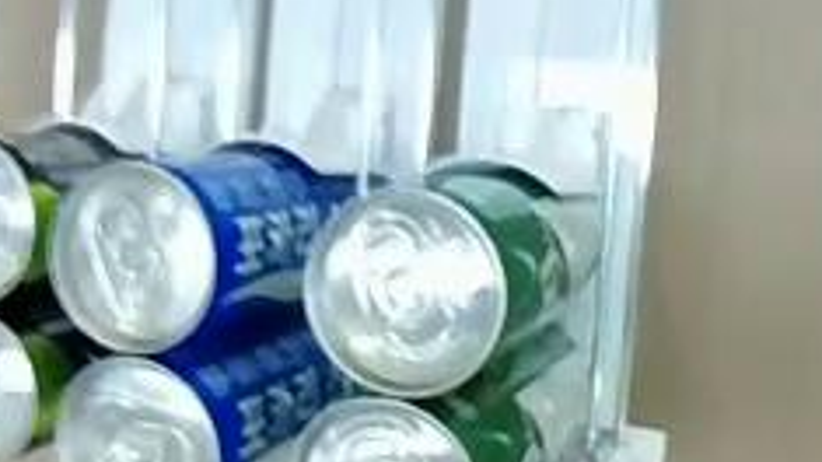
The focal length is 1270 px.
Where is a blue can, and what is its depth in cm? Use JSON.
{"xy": [173, 250], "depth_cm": 32.7}
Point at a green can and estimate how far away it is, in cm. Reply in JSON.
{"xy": [435, 274], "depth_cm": 30.5}
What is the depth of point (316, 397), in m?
0.386
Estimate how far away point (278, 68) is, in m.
0.461
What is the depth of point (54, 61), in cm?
49.8
